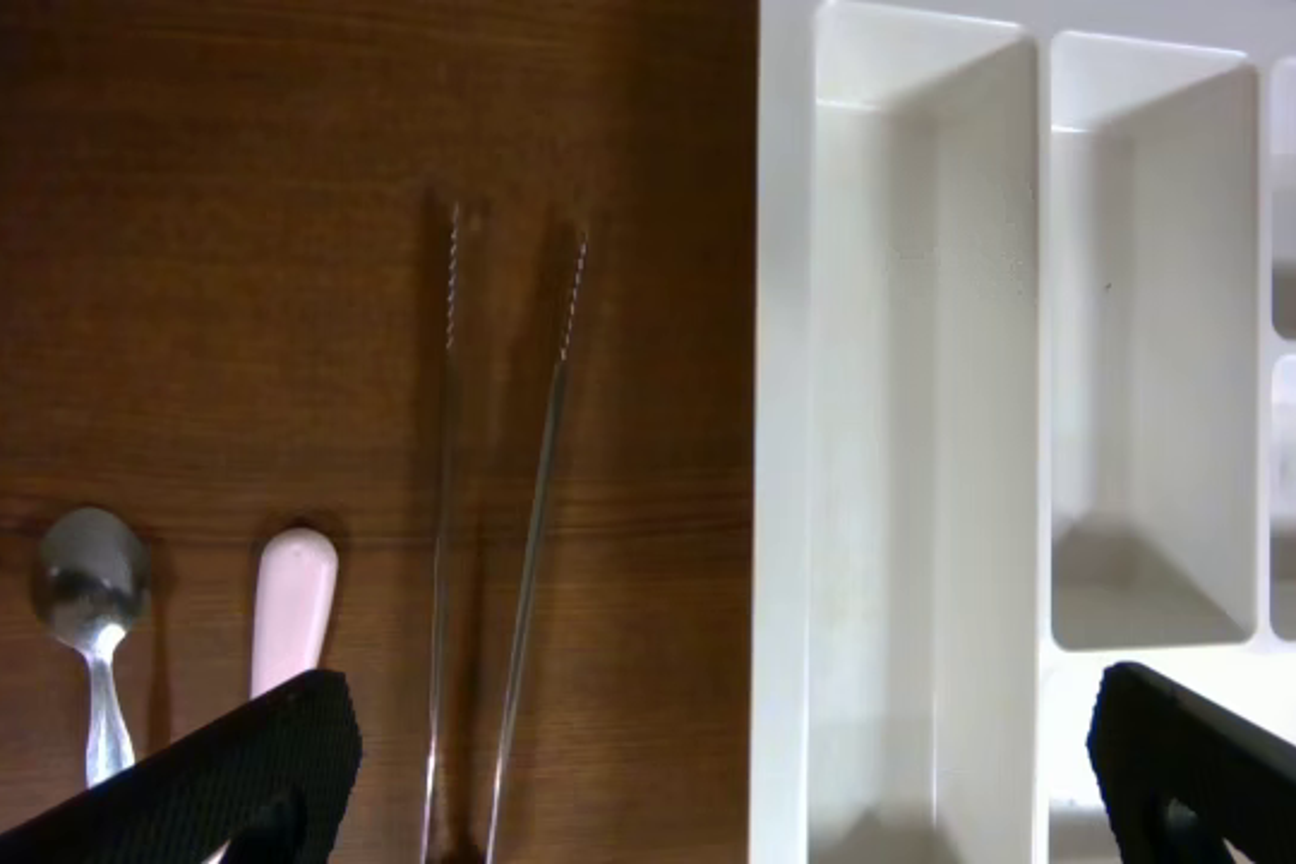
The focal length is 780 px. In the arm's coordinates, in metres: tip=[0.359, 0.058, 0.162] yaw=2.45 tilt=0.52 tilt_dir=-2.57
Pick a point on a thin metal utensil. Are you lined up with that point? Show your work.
Thin metal utensil: at (560, 373)
Going straight down, the gripper lands at: (637, 554)
Error right in the image ≈ -0.027 m
Error up in the image ≈ 0.061 m
Image right, in the arm's axes = (cos(yaw), sin(yaw)) = (cos(2.45), sin(2.45)) = (-0.770, 0.638)
Image up, in the arm's axes = (-sin(yaw), cos(yaw)) = (-0.638, -0.770)
Move = error right · image right + error up · image up = -0.027 · (-0.770, 0.638) + 0.061 · (-0.638, -0.770) = (-0.018, -0.064) m
Goal = tip + move = (0.359, 0.058) + (-0.018, -0.064) = (0.341, -0.006) m
Distance to move = √((-0.018)² + (-0.064)²) = 0.066 m
Lined up (within 0.02 m)? 0.066 ≥ 0.02, so no
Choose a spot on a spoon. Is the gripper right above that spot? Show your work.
Spoon: at (90, 574)
Going straight down, the gripper lands at: (637, 554)
Error right in the image ≈ -0.164 m
Error up in the image ≈ -0.004 m
Image right, in the arm's axes = (cos(yaw), sin(yaw)) = (cos(2.45), sin(2.45)) = (-0.770, 0.638)
Image up, in the arm's axes = (-sin(yaw), cos(yaw)) = (-0.638, -0.770)
Move = error right · image right + error up · image up = -0.164 · (-0.770, 0.638) + (-0.004) · (-0.638, -0.770) = (0.129, -0.102) m
Goal = tip + move = (0.359, 0.058) + (0.129, -0.102) = (0.488, -0.044) m
Distance to move = √(0.129² + (-0.102)²) = 0.164 m
Lined up (within 0.02 m)? 0.164 ≥ 0.02, so no
